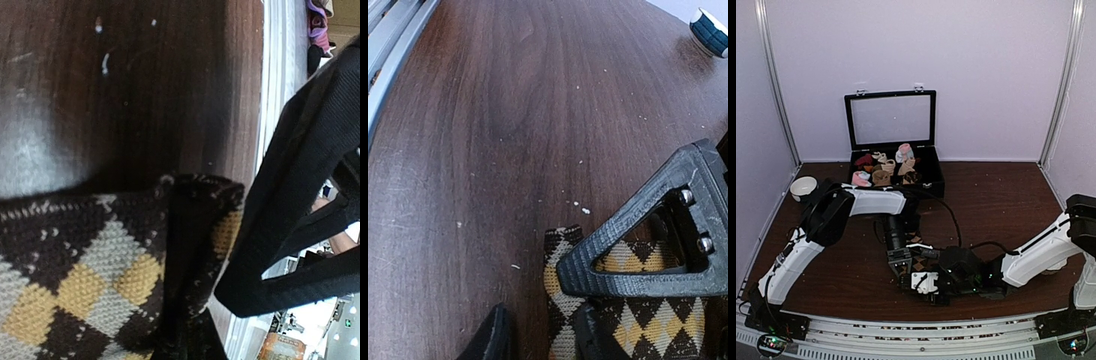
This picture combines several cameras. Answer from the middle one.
distance camera point (686, 255)
Use cm. Digits only. -> 10.6
How far is point (686, 255) from point (675, 342) in cm? Digits only. -> 6.1
Is it the case that point (552, 228) is closer to the camera than point (610, 197)? -> yes
Along the camera's viewing axis, how much farther is point (698, 118) than point (675, 342) in cm? Digits only. -> 12.7
What's the spatial distance between point (552, 228) and point (675, 224) in cm? Digits only. -> 6.4
What distance separates point (675, 224) from the camera in cm? Digits only. -> 11.6
